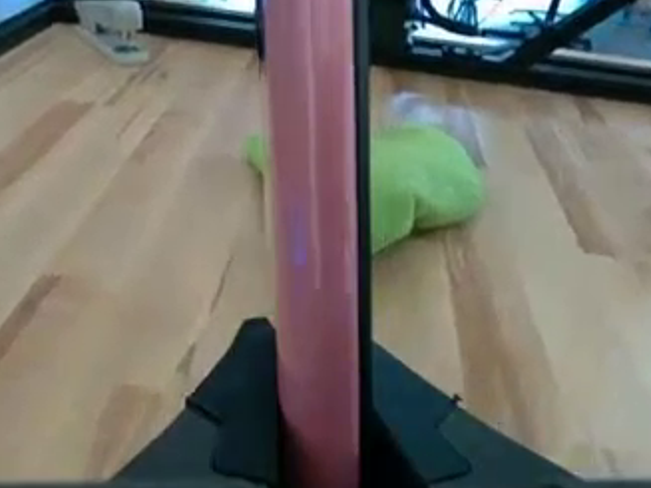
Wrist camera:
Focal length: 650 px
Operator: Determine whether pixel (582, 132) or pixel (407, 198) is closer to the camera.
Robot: pixel (407, 198)
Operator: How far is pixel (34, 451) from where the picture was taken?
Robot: approximately 24.2 centimeters
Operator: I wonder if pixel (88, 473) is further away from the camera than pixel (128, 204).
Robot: nope
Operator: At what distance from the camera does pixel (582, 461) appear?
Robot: approximately 28.3 centimeters
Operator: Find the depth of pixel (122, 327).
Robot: approximately 30.6 centimeters
